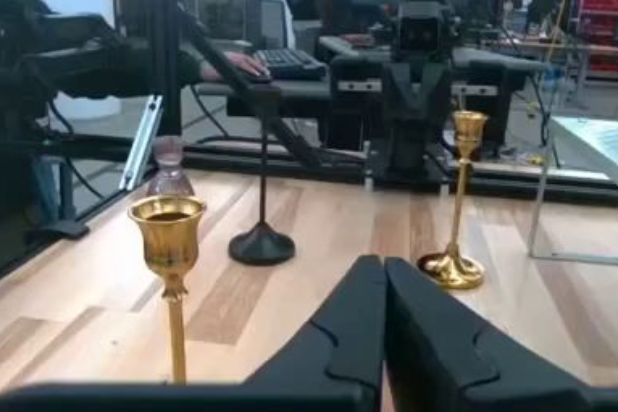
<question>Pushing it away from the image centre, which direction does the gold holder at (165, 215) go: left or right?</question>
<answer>Left.</answer>
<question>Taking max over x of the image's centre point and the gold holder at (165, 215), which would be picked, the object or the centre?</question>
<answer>The centre.</answer>
